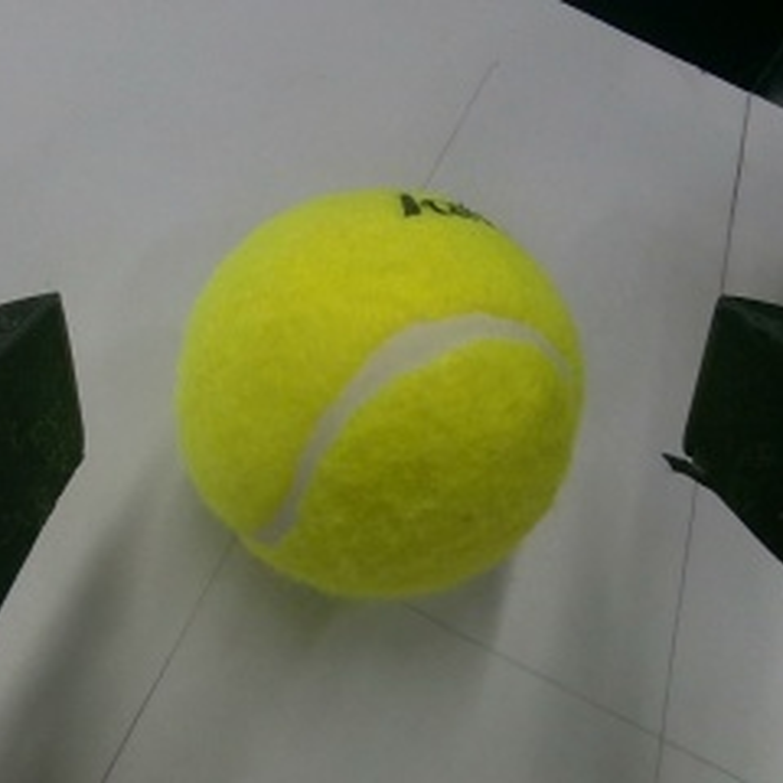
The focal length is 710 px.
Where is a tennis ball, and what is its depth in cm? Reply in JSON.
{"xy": [380, 386], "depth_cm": 9.0}
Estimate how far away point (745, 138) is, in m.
0.26
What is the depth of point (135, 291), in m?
0.16
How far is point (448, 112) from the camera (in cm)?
22.4
